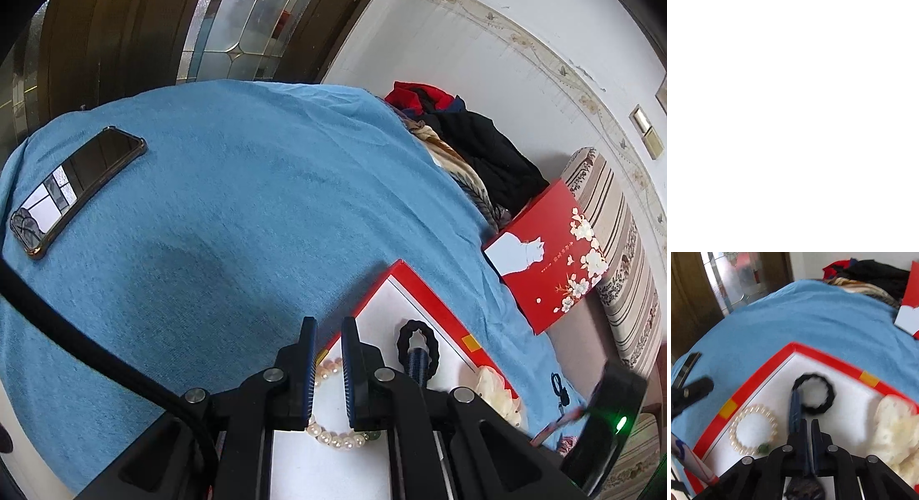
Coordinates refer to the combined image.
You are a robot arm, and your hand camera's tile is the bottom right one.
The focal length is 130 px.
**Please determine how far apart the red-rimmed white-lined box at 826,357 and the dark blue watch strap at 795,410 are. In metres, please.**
I get 0.088 m.

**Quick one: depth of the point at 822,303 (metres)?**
Its depth is about 0.346 m.

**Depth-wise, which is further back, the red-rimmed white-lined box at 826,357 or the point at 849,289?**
The more distant is the point at 849,289.

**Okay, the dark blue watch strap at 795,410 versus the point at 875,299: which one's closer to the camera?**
Should be the dark blue watch strap at 795,410.

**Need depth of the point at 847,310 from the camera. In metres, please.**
The depth is 0.304 m.

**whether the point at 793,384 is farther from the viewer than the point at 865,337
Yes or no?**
No

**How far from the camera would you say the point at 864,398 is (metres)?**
Its depth is about 0.147 m.

